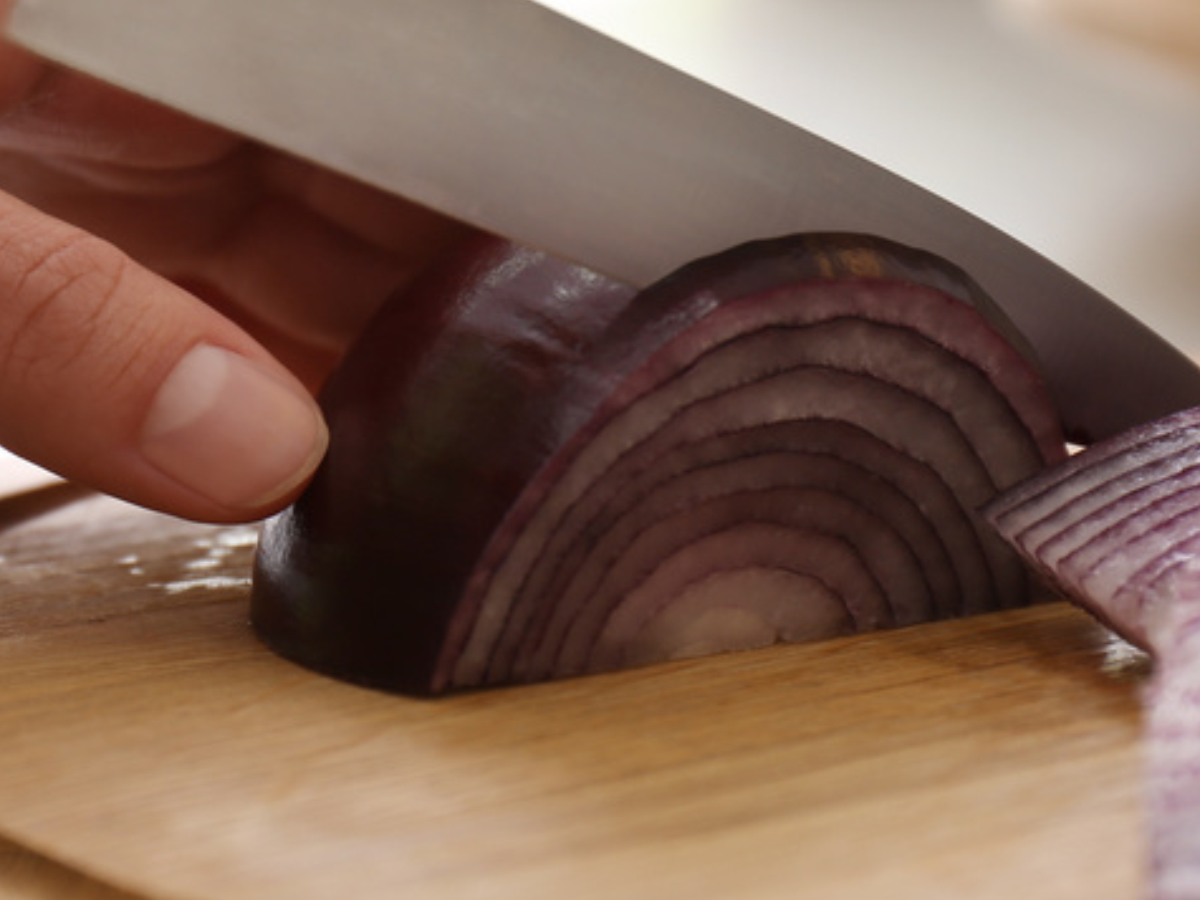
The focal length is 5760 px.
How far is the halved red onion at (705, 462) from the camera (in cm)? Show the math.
Edge pixels: (251, 573), (1037, 578)
True size ≈ 7.7 cm
Size in the image = √((1037 − 251)² + (578 − 573)²) = 786 px
Depth = focal length × true size / size in the image = 5760 × 7.7 / 786 = 56.4 cm
